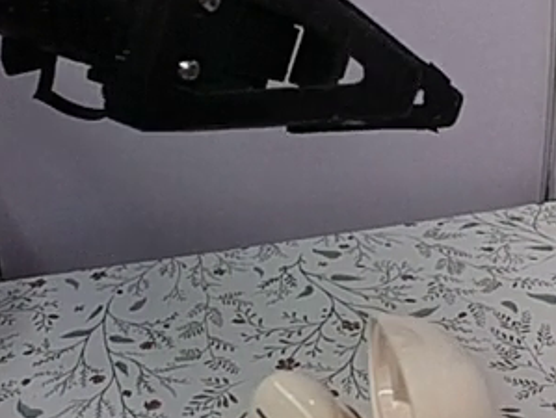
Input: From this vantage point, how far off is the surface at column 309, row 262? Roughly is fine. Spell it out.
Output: Six hundred thirty-five millimetres.
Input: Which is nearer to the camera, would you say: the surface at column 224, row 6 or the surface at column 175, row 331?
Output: The surface at column 224, row 6.
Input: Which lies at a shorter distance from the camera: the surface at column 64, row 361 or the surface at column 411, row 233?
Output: The surface at column 64, row 361.
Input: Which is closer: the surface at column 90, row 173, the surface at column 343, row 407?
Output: The surface at column 343, row 407.
